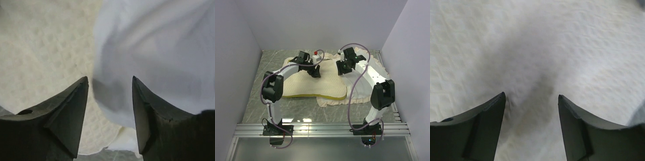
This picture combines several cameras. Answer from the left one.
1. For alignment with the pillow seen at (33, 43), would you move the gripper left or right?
Left
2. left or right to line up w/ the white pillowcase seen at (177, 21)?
Right
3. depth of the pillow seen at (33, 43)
Approximately 20.1cm
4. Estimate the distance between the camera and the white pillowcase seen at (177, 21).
Approximately 17.2cm
